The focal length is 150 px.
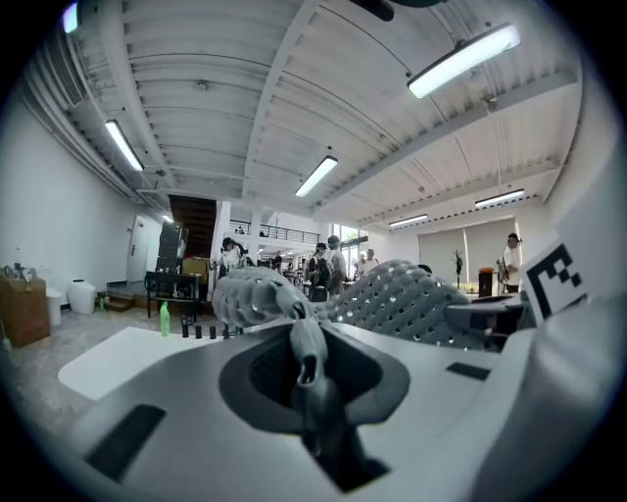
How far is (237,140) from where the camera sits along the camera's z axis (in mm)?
1725

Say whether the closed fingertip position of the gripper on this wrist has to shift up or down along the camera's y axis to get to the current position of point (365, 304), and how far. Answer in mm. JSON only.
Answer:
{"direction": "down", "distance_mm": 57}

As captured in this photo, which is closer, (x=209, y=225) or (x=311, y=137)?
(x=311, y=137)

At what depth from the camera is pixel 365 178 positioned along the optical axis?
233.1 cm

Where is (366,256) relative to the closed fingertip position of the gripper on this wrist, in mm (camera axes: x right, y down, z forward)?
(1392, 73, 3530)

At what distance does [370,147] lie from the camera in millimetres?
1818

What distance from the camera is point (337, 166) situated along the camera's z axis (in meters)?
2.326

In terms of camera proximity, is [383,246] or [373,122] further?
[383,246]

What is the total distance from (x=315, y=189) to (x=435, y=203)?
2.839m

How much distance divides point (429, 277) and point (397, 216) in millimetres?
4319

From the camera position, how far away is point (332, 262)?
2080 millimetres

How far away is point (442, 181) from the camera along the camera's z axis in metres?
2.247

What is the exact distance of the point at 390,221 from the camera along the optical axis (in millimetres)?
4615

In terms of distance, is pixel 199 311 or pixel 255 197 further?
pixel 255 197

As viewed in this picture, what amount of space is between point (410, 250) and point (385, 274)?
5.867m

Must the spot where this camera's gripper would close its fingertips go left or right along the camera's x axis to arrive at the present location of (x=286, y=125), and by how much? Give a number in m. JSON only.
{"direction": "left", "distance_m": 0.334}

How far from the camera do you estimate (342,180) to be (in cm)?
274.3

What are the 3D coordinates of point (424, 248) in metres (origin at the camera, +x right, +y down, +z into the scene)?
(4.094, -0.106, 4.621)

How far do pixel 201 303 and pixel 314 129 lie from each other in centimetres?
366.8

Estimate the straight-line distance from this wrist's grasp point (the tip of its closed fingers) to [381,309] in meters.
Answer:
0.205

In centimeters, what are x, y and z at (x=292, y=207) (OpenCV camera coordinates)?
(-52.3, -118.0, 384.0)

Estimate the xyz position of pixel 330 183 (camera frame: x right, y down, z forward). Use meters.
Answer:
(0.386, -1.403, 2.893)

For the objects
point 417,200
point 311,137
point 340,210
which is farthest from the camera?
point 340,210

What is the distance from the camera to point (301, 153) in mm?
2065

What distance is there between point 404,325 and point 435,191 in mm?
3832

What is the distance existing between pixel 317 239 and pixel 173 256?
4.473 metres

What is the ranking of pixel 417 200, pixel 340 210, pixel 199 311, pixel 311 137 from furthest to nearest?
pixel 340 210 → pixel 417 200 → pixel 199 311 → pixel 311 137
